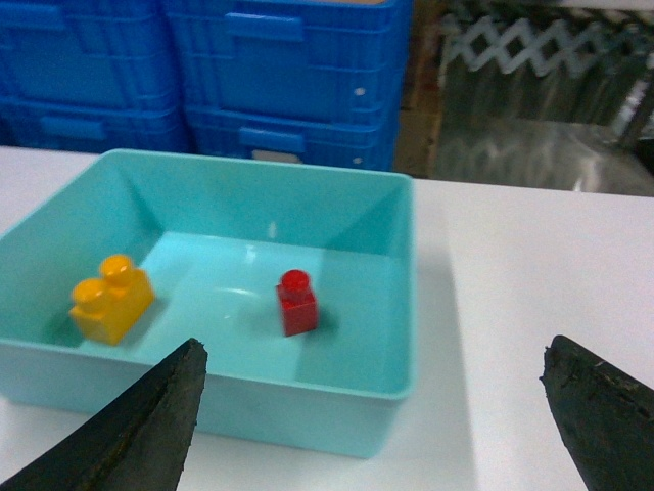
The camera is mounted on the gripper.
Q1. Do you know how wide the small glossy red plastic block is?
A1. 0.03 m.

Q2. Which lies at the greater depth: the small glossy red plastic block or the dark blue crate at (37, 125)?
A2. The dark blue crate.

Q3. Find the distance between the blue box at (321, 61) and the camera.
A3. 0.56 m.

